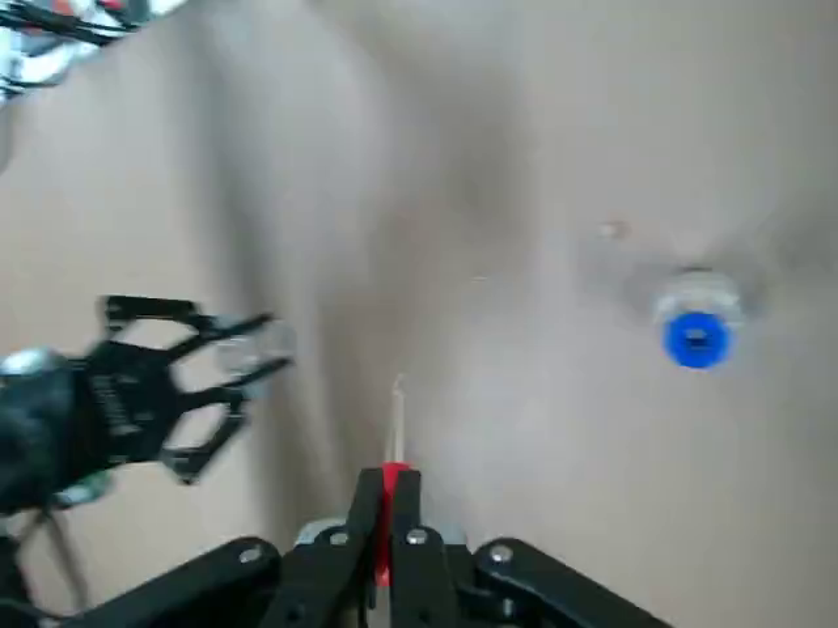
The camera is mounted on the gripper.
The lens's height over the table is 0.44 meters.
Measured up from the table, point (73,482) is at 0.32 meters.
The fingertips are 0.33 meters off the table.
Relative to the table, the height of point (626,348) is 0.00 meters.
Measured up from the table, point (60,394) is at 0.31 meters.
